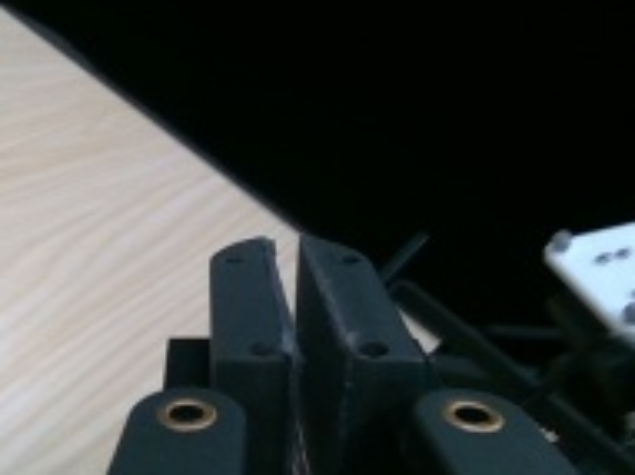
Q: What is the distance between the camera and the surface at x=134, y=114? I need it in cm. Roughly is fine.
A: about 46 centimetres
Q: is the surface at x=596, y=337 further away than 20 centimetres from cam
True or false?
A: true
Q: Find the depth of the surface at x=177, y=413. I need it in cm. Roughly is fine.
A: about 7 centimetres
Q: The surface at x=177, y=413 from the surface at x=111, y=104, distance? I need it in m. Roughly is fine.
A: about 0.42 metres
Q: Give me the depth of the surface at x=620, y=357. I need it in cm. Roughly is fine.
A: about 26 centimetres
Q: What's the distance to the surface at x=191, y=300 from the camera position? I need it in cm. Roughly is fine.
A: about 34 centimetres
